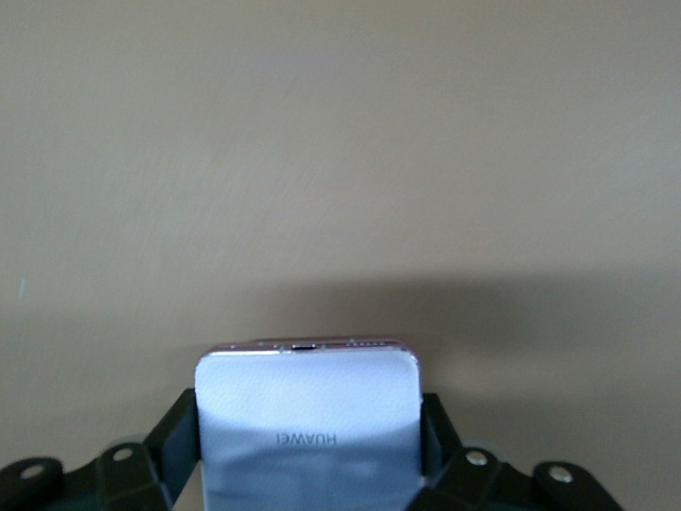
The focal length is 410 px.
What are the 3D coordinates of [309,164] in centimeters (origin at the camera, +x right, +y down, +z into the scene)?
(-1.4, -3.7, 16.6)

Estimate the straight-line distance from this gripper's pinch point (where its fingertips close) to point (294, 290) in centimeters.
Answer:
4.7

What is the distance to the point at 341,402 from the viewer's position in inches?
5.29

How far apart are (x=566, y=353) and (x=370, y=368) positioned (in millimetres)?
85

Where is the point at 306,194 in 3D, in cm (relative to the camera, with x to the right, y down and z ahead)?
(-1.5, -2.5, 16.6)

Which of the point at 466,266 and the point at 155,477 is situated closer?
the point at 155,477

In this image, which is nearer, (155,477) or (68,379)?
(155,477)

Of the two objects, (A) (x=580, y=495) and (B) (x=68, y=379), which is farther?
(B) (x=68, y=379)

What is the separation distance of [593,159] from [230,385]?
0.527 ft

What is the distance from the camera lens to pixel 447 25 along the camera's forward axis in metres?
0.16

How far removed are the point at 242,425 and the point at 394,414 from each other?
0.05 meters

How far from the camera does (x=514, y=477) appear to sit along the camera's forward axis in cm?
10.7

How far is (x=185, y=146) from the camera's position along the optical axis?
6.59 inches

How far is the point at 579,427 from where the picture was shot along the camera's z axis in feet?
0.53

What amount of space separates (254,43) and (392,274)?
10.9cm

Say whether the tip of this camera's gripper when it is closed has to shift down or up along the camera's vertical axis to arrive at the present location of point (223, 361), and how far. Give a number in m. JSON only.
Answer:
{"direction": "up", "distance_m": 0.025}

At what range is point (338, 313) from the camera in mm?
166

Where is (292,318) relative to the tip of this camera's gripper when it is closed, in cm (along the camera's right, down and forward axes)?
(-1.0, -3.5, 0.3)

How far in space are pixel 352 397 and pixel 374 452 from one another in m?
0.02

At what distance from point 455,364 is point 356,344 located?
0.166 feet

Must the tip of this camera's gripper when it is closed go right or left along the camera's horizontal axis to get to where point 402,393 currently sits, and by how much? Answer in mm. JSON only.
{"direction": "right", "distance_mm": 30}

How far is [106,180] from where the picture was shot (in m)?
0.17

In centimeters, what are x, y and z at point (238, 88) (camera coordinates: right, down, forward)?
(-4.2, -6.8, 16.6)

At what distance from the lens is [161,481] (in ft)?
0.37

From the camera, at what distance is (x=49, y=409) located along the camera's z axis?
17.1 cm
